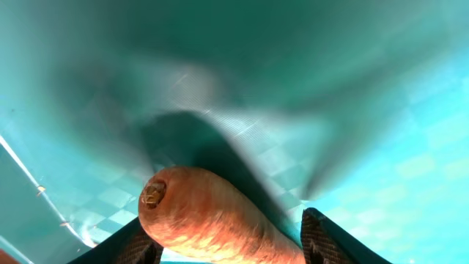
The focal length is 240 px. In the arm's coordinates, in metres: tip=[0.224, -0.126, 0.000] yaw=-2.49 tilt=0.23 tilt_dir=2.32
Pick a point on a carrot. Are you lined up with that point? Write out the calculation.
Carrot: pixel (199, 217)
Where the gripper would land: (232, 216)
Error right in the picture ≈ -0.009 m
Error up in the picture ≈ 0.026 m
Picture right, in the arm's axes = (cos(yaw), sin(yaw)) = (cos(-2.49), sin(-2.49)) = (-0.795, -0.606)
Picture up, in the arm's axes = (-sin(yaw), cos(yaw)) = (0.606, -0.795)
Move = error right × picture right + error up × picture up = -0.009 × (-0.795, -0.606) + 0.026 × (0.606, -0.795) = (0.023, -0.015) m
New position = tip + move = (0.224, -0.126) + (0.023, -0.015) = (0.247, -0.141) m
Length of the move = √(0.023² + (-0.015)²) = 0.027 m
Lined up (within 0.02 m)? 0.027 ≥ 0.02, so no
